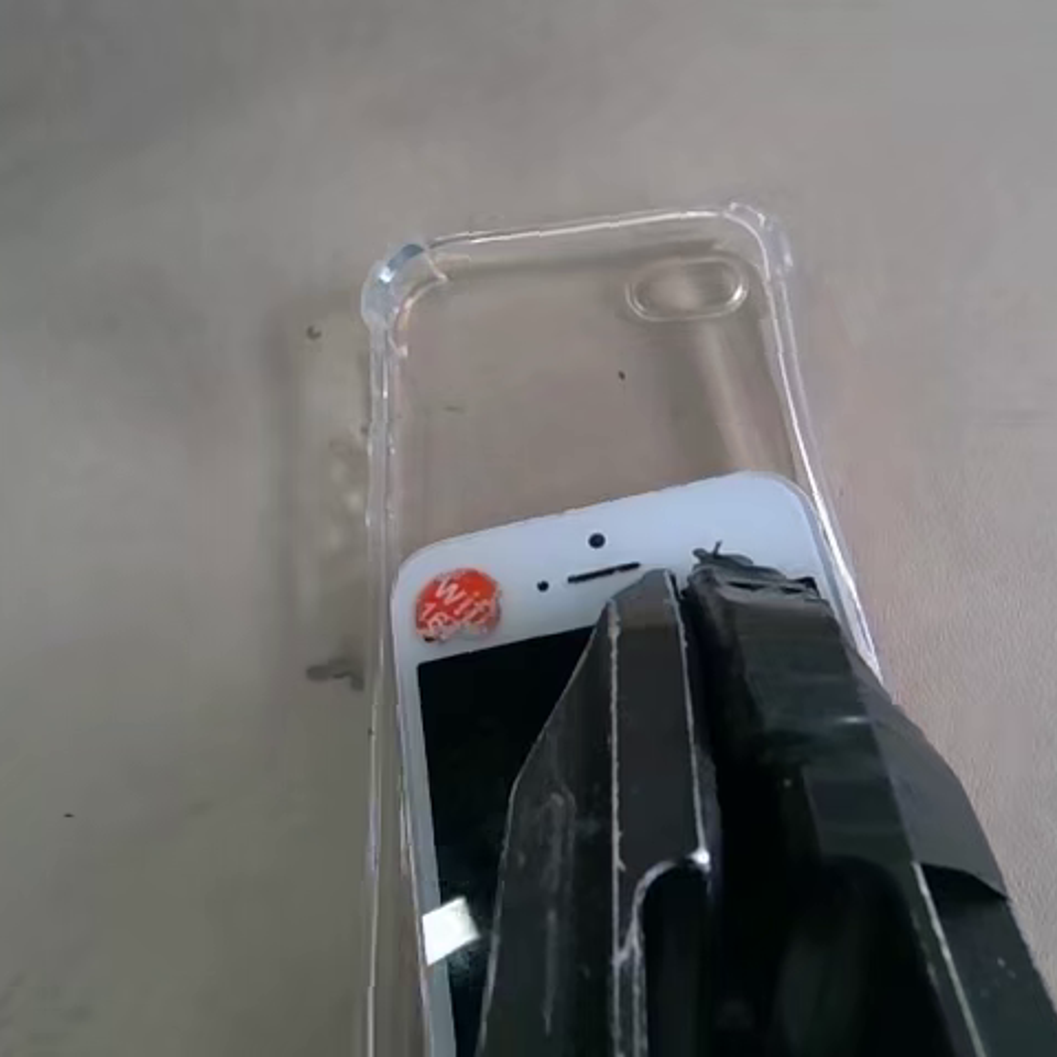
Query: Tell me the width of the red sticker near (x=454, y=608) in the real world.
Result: 1.1 cm
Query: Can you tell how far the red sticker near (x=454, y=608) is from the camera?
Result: 11.2 cm
